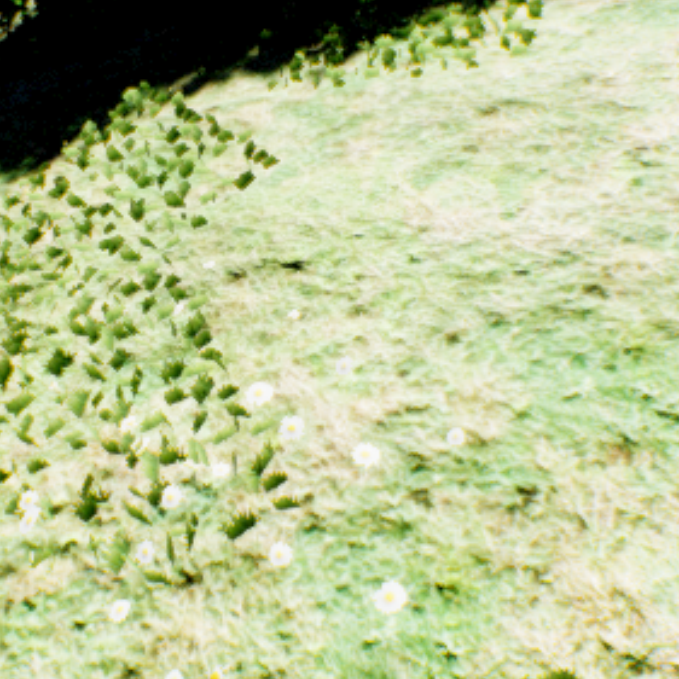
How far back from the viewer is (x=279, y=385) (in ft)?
8.60

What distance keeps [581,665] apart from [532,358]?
868 mm

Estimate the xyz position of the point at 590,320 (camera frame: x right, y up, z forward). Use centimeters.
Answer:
(74, 8, 252)

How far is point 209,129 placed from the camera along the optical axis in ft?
13.3

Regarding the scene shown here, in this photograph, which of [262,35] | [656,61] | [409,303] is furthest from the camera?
[262,35]

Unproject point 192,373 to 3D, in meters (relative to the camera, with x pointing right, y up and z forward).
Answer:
(-0.53, -0.11, 2.71)

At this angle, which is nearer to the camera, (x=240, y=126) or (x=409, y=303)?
(x=409, y=303)

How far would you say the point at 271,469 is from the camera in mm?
2414

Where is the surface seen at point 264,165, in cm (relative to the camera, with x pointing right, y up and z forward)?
(-35, 80, 345)

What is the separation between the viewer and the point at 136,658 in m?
2.10

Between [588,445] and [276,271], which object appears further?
[276,271]

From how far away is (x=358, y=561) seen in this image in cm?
218

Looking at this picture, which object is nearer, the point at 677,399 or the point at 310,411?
the point at 677,399

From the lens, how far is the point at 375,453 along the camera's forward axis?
2346 millimetres

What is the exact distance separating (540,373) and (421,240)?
76 centimetres

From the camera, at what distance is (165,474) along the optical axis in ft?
8.25

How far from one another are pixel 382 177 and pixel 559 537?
67.8 inches

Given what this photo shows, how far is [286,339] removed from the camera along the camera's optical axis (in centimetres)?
275

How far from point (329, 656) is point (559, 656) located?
53cm

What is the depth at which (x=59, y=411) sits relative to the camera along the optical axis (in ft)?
9.41

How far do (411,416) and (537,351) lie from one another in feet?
1.42

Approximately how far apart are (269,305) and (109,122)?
2.27m

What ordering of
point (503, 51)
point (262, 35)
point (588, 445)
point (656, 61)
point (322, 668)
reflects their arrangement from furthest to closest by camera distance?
point (262, 35) → point (503, 51) → point (656, 61) → point (588, 445) → point (322, 668)
